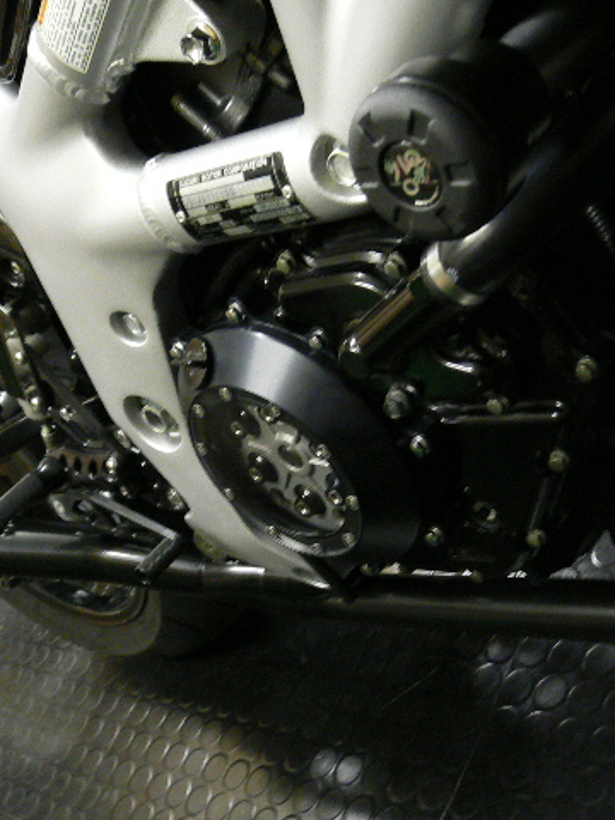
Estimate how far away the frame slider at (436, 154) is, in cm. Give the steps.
Opposite edges: (351, 121), (548, 121)
Real size ≈ 6.8 cm
Size in pixels = 548 - 351 = 197 px
Focal length ≈ 1110 px
Depth = focal length * real size / size in pixels = 1110 * 6.8 / 197 = 38.3 cm
